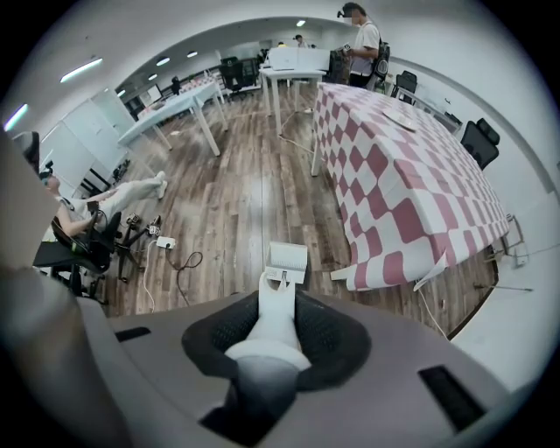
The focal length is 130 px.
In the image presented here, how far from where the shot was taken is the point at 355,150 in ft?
1.205

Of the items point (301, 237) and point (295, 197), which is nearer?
point (301, 237)

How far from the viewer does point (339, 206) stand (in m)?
1.026

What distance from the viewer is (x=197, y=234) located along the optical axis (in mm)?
1018

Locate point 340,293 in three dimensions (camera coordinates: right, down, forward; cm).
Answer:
(40.4, 43.3, 77.2)

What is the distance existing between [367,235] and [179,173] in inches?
78.06

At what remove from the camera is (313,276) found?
0.834 m

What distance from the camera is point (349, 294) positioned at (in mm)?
762

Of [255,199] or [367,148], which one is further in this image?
[255,199]

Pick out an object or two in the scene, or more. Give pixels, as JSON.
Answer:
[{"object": "pan", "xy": [286, 262]}]

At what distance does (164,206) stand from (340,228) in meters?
1.767

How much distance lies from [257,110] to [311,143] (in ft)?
5.003

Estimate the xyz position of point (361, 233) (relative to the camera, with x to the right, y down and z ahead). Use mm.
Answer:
(271, 18, 394)

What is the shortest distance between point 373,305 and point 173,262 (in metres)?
1.559

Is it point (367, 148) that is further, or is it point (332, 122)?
point (332, 122)

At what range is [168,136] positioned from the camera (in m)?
2.046

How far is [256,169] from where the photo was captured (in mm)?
1267

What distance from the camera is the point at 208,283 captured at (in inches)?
33.69
